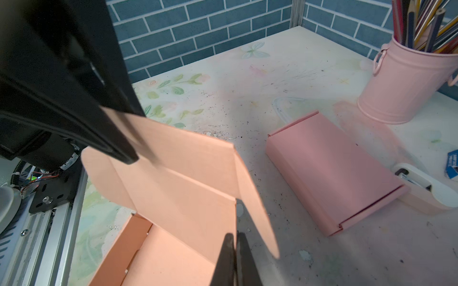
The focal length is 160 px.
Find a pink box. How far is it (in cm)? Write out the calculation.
Location: (341, 183)
Endpoints: (295, 193), (360, 147)
Size in pixels = sqrt((360 - 295)^2 + (193 - 147)^2) = 80 px
Actual size ≈ 11.0 cm
Distance = focal length * actual size / size in pixels = 160 * 11.0 / 80 = 22.0 cm
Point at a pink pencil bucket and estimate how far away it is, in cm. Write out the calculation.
Location: (409, 74)
Endpoints: (399, 123), (417, 50)
Size in pixels = sqrt((417 - 399)^2 + (123 - 50)^2) = 75 px
Actual size ≈ 11.9 cm
Distance = focal length * actual size / size in pixels = 160 * 11.9 / 75 = 25.4 cm
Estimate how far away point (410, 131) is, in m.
0.29
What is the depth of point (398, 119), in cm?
28.9
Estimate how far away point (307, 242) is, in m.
0.21
